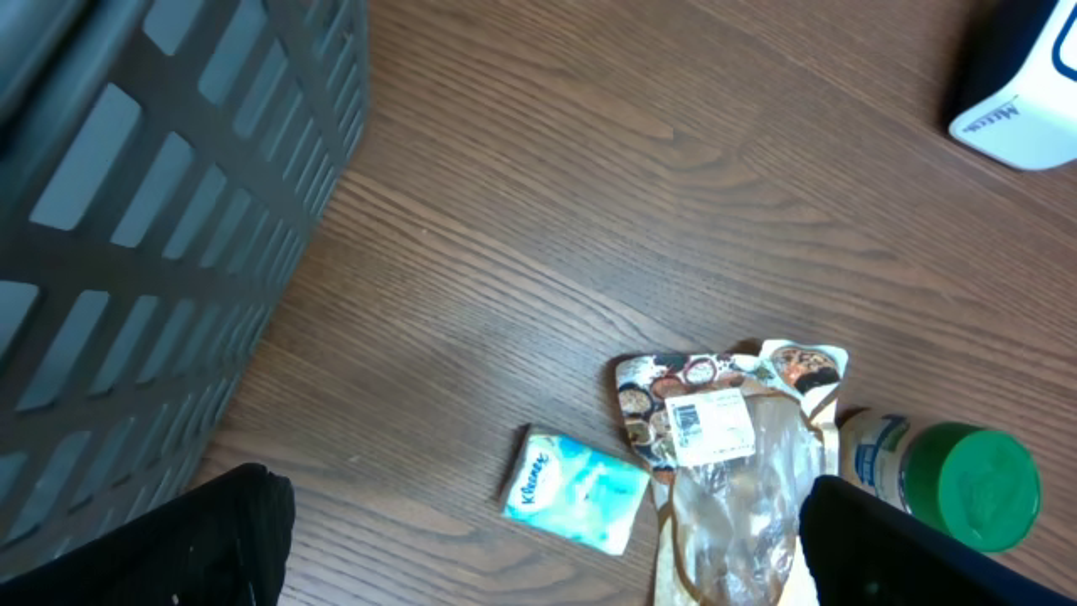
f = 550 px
1. Give me the width of the glossy teal tissue pack, please.
Options: 2.0 inches | 0.9 inches | 4.3 inches
2.0 inches
2. Please identify which of the green-lidded jar at (951,470) and the grey basket is nearest the camera.
Options: the green-lidded jar | the grey basket
the grey basket
3. The glossy teal tissue pack, length end to end?
Options: 2.9 inches | 6.4 inches
2.9 inches
